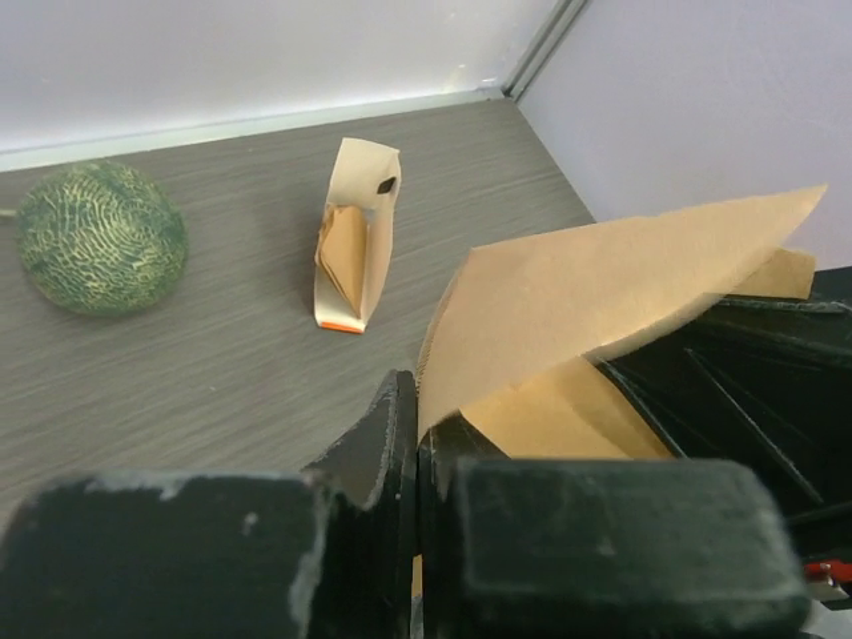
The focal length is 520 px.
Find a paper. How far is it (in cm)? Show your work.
Position in the image: (356, 233)
Opposite edges: (339, 329), (374, 142)
Size in pixels = √((374 − 339)² + (329 − 142)²) = 190 px
Real size ≈ 18.5 cm
Depth = focal length × real size ÷ size in pixels = 520 × 18.5 ÷ 190 = 50.6 cm
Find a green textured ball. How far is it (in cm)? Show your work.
Position in the image: (101, 236)
Opposite edges: (77, 165), (126, 313)
Size in pixels = √((126 − 77)² + (313 − 165)²) = 156 px
Real size ≈ 11.3 cm
Depth = focal length × real size ÷ size in pixels = 520 × 11.3 ÷ 156 = 37.7 cm
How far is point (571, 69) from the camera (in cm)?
76.8
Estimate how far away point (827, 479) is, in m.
0.127
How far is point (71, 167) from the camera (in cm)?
38.1
